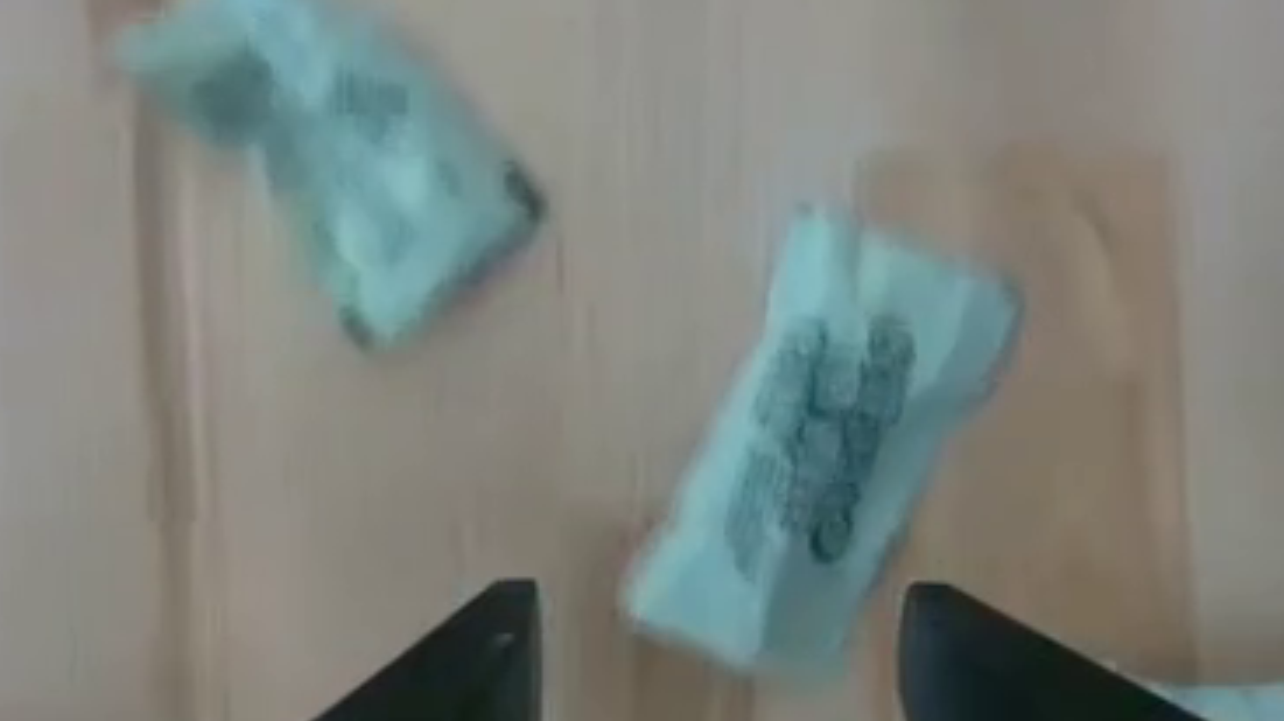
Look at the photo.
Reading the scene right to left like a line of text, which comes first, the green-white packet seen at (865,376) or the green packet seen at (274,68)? the green-white packet
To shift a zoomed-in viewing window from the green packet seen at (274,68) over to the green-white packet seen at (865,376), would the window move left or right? right
